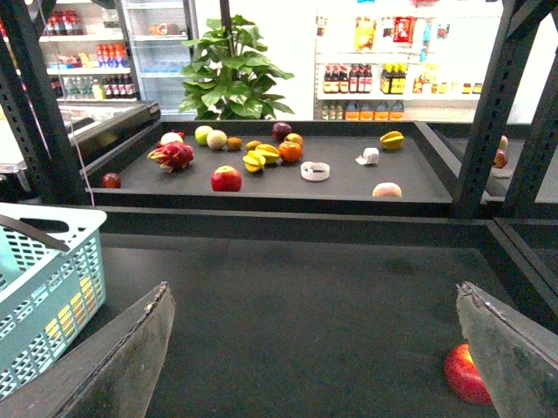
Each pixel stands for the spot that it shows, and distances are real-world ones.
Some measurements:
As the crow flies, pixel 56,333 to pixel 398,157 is 1.19 meters.
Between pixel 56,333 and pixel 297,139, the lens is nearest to pixel 56,333.
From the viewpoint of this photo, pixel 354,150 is 1.40 meters away.
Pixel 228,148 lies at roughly 1.43 meters from the camera.
